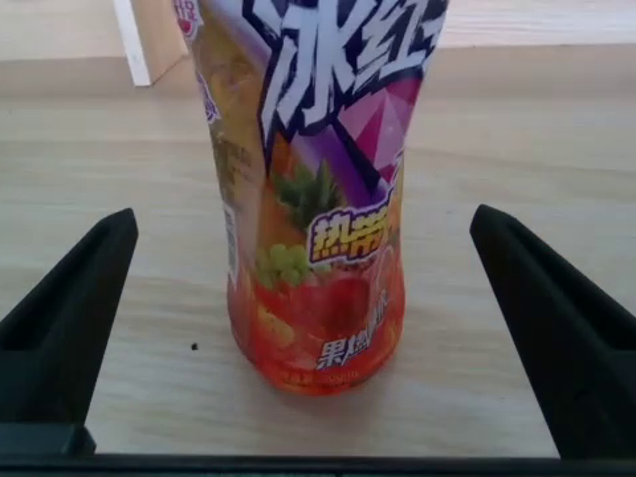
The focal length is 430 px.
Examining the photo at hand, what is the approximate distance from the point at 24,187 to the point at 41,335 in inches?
10.21

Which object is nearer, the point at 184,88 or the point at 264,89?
the point at 264,89

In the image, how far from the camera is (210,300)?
198mm

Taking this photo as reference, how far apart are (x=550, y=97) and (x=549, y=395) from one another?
1.069ft

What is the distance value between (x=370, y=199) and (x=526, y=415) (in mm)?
107

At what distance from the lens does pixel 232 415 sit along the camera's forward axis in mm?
155

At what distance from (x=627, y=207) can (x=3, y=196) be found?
38.2 centimetres

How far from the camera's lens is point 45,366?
6.7 cm

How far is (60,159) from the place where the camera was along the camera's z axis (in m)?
0.306

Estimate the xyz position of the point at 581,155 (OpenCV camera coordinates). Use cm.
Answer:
(16.6, -5.3, 28.8)

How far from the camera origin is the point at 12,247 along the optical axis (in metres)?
0.230

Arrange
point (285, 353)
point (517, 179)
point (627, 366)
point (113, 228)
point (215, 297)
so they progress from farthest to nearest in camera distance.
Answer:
1. point (517, 179)
2. point (215, 297)
3. point (285, 353)
4. point (113, 228)
5. point (627, 366)

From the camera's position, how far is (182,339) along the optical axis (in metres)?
0.181

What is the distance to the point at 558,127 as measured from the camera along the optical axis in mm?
316

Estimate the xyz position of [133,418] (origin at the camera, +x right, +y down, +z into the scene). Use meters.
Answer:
(-0.070, 0.068, 0.154)

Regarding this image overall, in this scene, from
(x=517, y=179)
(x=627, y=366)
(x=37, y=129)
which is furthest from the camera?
(x=37, y=129)

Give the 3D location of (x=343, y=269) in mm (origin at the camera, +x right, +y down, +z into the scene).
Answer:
(6, 8, 113)

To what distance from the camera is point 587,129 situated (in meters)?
0.314

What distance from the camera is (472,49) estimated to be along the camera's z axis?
0.435 metres

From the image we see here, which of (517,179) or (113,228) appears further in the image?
(517,179)

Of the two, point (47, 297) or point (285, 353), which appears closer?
point (47, 297)

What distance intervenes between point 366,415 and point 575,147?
9.41 inches
